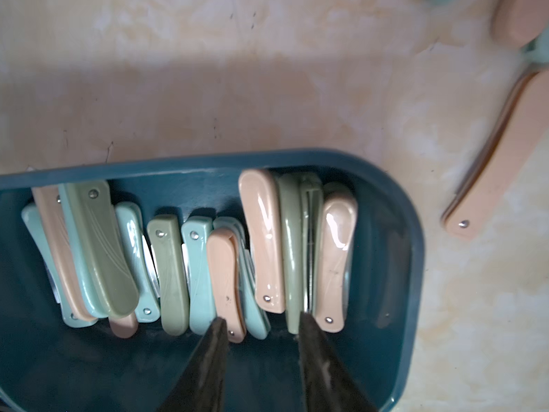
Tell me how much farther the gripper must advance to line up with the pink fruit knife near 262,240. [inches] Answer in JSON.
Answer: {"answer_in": 2.4}
